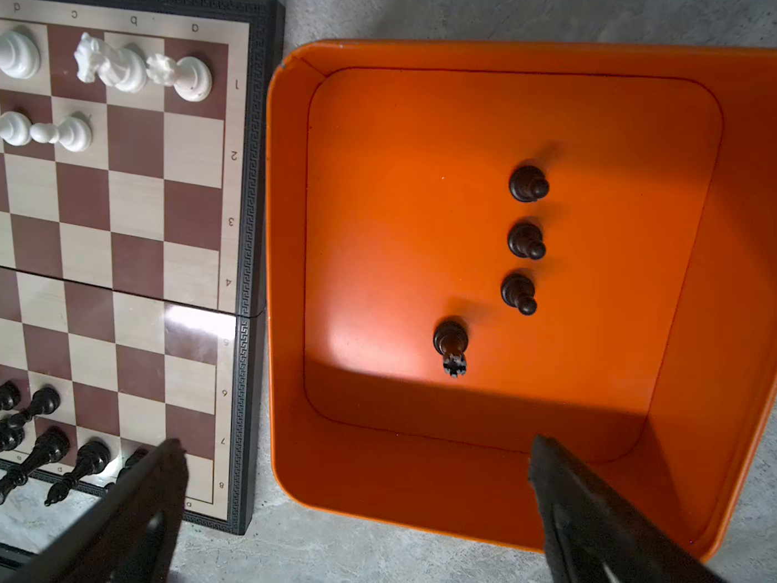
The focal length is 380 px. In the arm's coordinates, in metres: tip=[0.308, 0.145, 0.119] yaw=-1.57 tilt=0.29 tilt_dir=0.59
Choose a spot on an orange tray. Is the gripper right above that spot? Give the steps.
Orange tray: at (694, 151)
Where the gripper would land: (387, 299)
Offset right in the image ≈ 0.131 m
Offset up in the image ≈ 0.071 m
Image right, in the arm's axes = (cos(yaw), sin(yaw)) = (cos(-1.57), sin(-1.57)) = (0.001, -1.000)
Image up, in the arm's axes = (-sin(yaw), cos(yaw)) = (1.000, 0.001)
Move = offset right × image right + offset up × image up = 0.131 × (0.001, -1.000) + 0.071 × (1.000, 0.001) = (0.071, -0.131) m
Target = tip + move = (0.308, 0.145) + (0.071, -0.131) = (0.379, 0.014) m
Distance to move = √(0.071² + (-0.131)²) = 0.149 m
Lined up (within 0.02 m)? 0.149 ≥ 0.02, so no
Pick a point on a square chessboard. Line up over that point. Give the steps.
Square chessboard: at (47, 265)
Where the gripper would land: (387, 299)
Offset right in the image ≈ -0.192 m
Offset up in the image ≈ 0.014 m
Image right, in the arm's axes = (cos(yaw), sin(yaw)) = (cos(-1.57), sin(-1.57)) = (0.001, -1.000)
Image up, in the arm's axes = (-sin(yaw), cos(yaw)) = (1.000, 0.001)
Move = offset right × image right + offset up × image up = -0.192 × (0.001, -1.000) + 0.014 × (1.000, 0.001) = (0.014, 0.192) m
Target = tip + move = (0.308, 0.145) + (0.014, 0.192) = (0.322, 0.337) m
Distance to move = √(0.014² + 0.192²) = 0.193 m
Already lined up (within 0.02 m)? 0.193 ≥ 0.02, so no
